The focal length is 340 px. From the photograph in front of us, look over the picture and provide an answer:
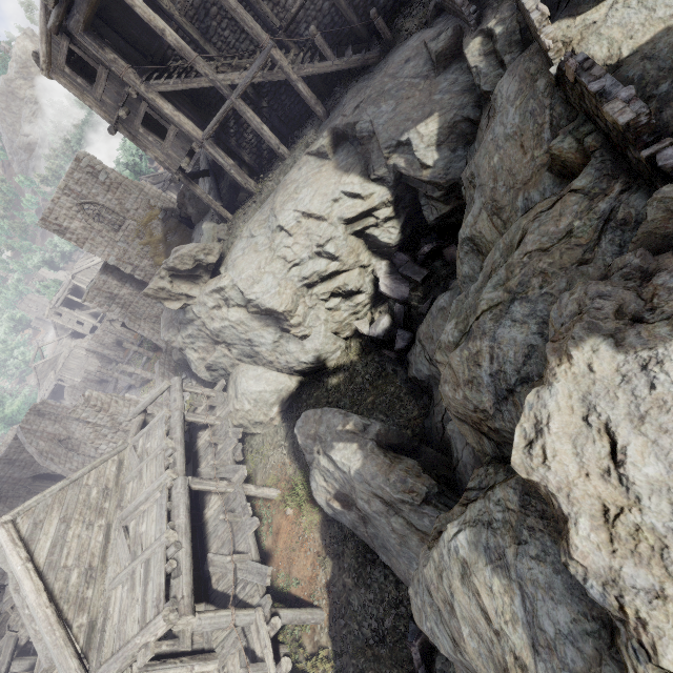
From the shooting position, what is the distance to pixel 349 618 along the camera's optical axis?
33.5 ft

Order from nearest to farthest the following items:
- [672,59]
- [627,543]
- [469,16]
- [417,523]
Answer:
[627,543] → [672,59] → [417,523] → [469,16]

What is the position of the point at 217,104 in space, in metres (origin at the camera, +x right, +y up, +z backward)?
(-5.53, 10.75, -15.60)

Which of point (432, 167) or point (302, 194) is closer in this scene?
point (432, 167)

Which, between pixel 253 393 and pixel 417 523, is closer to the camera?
pixel 417 523

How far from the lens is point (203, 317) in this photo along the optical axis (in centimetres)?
1619

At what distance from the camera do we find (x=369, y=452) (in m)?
8.69

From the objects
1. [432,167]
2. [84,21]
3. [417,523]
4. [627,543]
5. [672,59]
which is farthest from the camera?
[84,21]

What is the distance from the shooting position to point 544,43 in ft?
18.1

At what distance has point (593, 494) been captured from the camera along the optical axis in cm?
236

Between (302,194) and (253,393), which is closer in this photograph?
(302,194)

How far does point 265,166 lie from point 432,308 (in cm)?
1286

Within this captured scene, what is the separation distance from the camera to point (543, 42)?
18.1ft

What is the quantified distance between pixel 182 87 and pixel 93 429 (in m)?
19.2

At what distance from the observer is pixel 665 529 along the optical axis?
206 cm

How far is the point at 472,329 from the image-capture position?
480 cm

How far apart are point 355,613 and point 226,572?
4.42m

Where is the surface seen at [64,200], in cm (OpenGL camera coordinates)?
(-1920, 962, -2377)

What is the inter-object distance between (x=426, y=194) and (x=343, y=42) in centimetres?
821

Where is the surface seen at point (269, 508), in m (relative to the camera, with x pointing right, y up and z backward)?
(-2.89, -7.45, -14.58)

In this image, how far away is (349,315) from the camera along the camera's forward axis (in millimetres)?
14367

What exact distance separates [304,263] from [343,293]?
202 centimetres

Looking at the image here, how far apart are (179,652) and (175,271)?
13611mm
